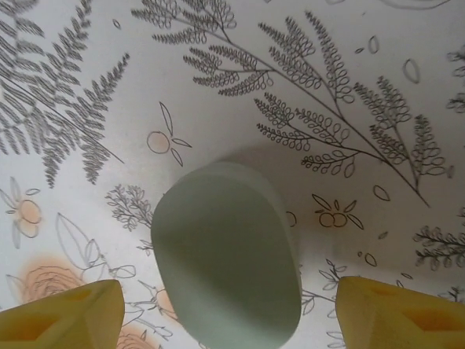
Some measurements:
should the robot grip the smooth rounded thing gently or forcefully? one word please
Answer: gently
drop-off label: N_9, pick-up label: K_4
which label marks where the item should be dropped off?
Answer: it should be dropped off at N_9.
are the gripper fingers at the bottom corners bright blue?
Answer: no, they're yellow
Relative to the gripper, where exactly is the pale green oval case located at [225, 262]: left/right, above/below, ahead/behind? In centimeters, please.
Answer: left: 0.1 cm, up: 1.4 cm and back: 0.3 cm
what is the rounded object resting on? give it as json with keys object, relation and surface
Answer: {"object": "rounded object", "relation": "on", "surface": "white surface with plant drawings"}
